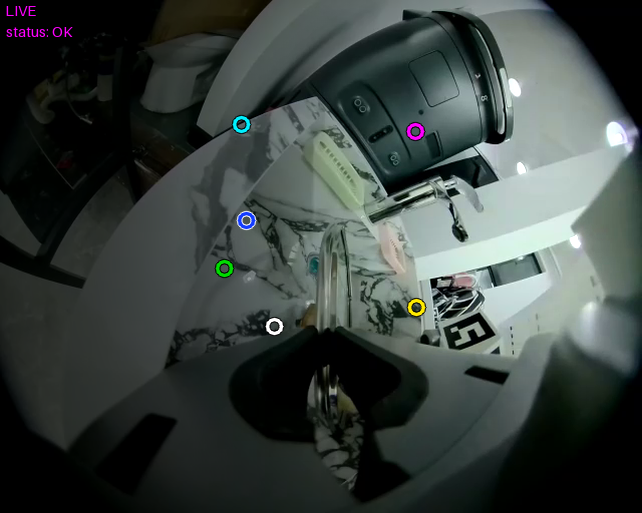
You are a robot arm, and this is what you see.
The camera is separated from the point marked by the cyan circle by 6.4 centimeters.
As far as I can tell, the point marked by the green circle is 18.8 centimeters from the camera.
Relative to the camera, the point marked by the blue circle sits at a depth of 23.3 centimeters.
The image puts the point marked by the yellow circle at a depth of 32.1 centimeters.
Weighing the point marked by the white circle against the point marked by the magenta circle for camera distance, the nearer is the point marked by the white circle.
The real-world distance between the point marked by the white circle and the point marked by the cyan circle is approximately 24.4 centimeters.
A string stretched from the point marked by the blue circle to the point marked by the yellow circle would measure 41.0 centimeters.
